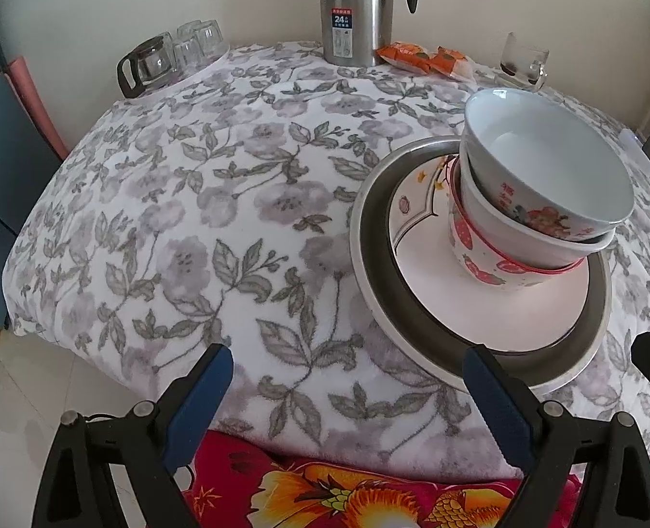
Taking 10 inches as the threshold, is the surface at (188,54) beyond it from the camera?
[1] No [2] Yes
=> [2] Yes
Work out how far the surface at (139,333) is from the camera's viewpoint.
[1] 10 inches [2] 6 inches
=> [1] 10 inches
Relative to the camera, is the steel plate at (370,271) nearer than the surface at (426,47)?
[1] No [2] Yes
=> [2] Yes
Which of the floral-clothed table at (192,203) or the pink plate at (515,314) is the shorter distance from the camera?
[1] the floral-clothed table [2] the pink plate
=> [2] the pink plate
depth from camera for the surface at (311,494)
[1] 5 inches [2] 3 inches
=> [1] 5 inches
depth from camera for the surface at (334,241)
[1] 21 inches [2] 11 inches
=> [2] 11 inches
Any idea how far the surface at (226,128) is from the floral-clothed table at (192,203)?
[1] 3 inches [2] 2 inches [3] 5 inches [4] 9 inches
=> [3] 5 inches
